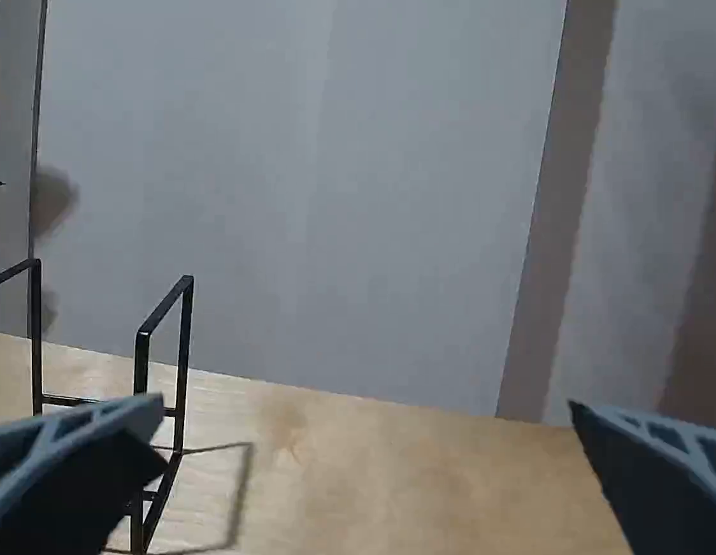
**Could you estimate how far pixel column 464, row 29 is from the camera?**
127cm

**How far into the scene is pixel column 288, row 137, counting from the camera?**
153cm

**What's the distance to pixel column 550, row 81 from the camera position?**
127cm

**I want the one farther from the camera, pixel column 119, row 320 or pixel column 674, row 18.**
pixel column 119, row 320

